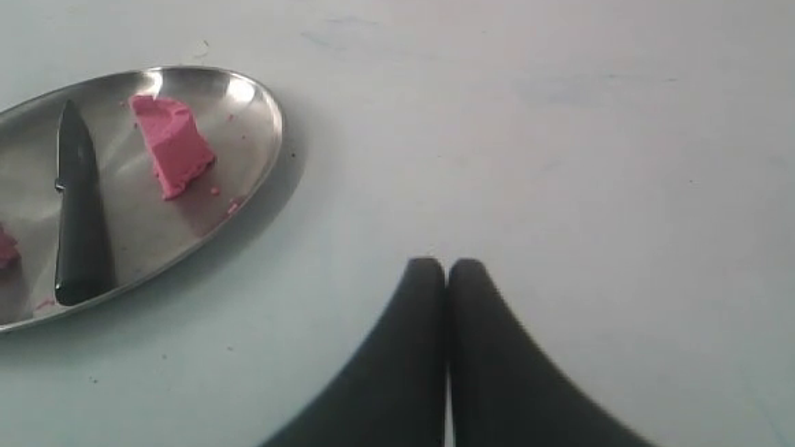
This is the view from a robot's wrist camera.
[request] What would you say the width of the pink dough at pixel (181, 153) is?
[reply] Roughly 3.3 centimeters
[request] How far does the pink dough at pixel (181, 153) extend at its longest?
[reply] Roughly 6.2 centimeters
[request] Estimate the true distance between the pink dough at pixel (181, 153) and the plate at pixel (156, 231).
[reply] Roughly 5.5 centimeters
